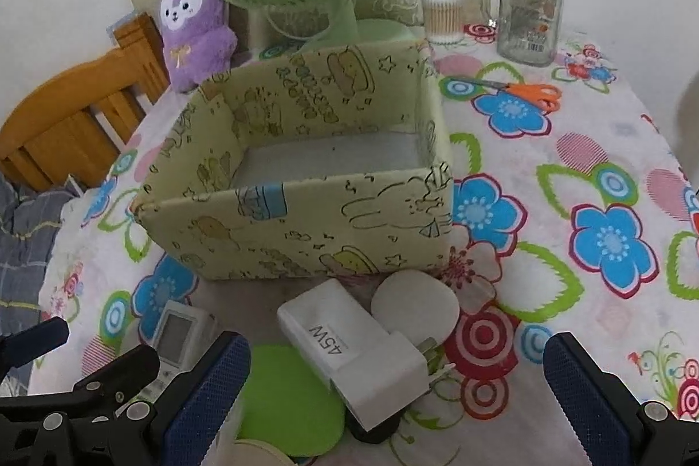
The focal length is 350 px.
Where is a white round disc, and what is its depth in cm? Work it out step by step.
Location: (415, 308)
Edges: (379, 285), (453, 330)
Size in pixels = √((453 − 379)² + (330 − 285)²) = 87 px
True size ≈ 5.5 cm
Distance = focal length × true size / size in pixels = 350 × 5.5 / 87 = 22.1 cm
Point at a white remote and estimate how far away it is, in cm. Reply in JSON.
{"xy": [173, 338], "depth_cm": 21.3}
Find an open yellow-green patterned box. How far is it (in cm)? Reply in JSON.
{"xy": [296, 220], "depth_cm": 18.7}
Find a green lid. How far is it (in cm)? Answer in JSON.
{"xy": [290, 407], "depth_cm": 19.3}
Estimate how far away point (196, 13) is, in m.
0.363
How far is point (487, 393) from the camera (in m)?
0.193
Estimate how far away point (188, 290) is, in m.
0.255
